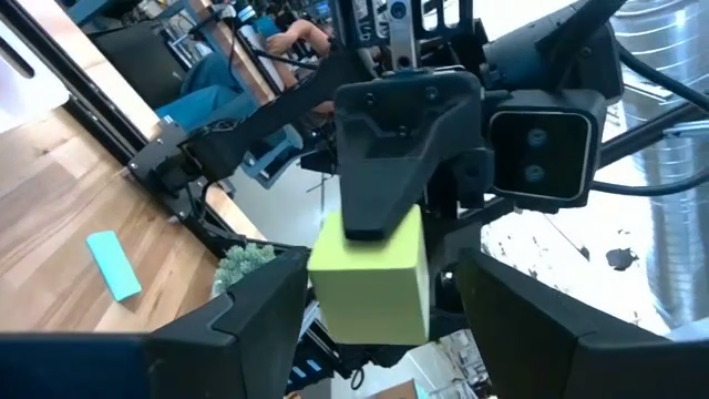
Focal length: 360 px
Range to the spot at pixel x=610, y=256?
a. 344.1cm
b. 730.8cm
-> a
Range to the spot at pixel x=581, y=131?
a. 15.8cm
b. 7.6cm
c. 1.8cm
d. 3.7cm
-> a
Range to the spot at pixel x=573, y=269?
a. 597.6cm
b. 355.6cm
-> b
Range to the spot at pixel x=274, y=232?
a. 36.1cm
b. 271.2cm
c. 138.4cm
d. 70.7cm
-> b
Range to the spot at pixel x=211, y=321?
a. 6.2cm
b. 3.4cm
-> a
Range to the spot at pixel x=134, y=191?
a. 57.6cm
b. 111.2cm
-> a
